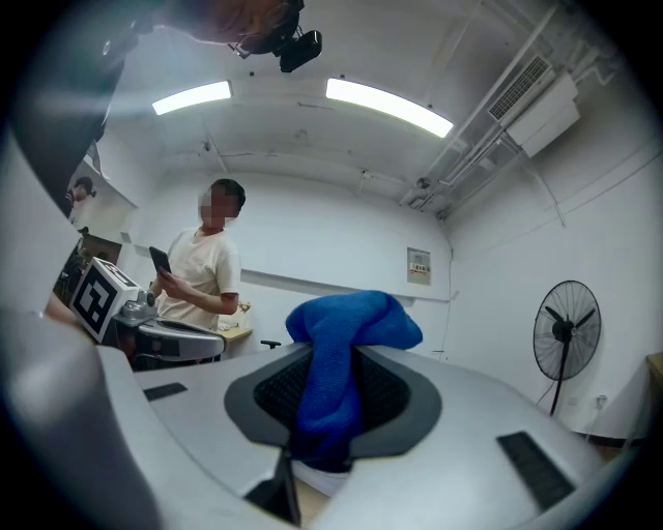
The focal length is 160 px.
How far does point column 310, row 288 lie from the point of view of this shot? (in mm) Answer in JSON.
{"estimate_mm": 2030}
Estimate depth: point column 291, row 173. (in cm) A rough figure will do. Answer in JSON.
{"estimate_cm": 227}
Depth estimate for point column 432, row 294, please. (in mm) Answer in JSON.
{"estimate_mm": 2151}
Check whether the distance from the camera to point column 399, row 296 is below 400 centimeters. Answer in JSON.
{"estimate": true}
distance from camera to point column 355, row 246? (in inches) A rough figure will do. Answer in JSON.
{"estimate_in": 86}
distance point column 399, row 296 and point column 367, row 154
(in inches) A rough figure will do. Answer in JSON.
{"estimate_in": 83}
